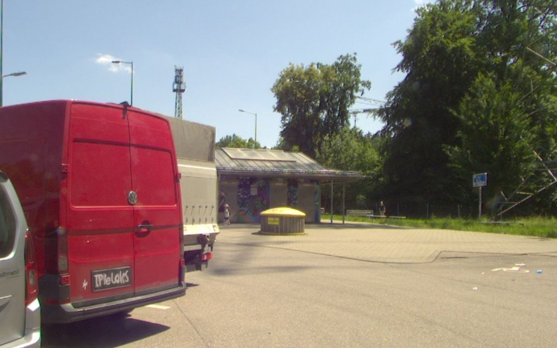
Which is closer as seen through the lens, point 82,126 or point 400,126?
point 82,126

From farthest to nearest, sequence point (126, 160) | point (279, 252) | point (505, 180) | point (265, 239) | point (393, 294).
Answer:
point (505, 180) → point (265, 239) → point (279, 252) → point (393, 294) → point (126, 160)

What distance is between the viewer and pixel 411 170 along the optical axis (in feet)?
176

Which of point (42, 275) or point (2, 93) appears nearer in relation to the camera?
point (42, 275)

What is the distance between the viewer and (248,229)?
24.0 m

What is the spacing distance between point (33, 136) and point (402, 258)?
11.4m

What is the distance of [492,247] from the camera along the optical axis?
58.6 feet

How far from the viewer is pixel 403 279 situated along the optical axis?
1034 centimetres

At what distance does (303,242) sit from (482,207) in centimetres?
3796

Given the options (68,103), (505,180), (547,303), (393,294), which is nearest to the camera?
(68,103)

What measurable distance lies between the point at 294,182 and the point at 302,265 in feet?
59.6

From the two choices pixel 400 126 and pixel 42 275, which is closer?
pixel 42 275

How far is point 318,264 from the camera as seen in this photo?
1274 centimetres

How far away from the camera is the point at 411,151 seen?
2192 inches

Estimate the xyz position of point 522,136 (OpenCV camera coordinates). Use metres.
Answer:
(15.29, -2.21, 34.42)

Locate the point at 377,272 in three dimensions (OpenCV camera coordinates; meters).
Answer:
(2.15, 2.10, 11.44)

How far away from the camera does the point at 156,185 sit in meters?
5.73

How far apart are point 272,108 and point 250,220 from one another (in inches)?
1655

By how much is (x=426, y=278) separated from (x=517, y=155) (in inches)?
1034

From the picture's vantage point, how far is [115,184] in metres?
5.19

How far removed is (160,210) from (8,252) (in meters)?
2.25

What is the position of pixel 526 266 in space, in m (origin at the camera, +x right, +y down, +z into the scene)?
(5.83, 2.14, 12.78)

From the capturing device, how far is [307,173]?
2909 cm
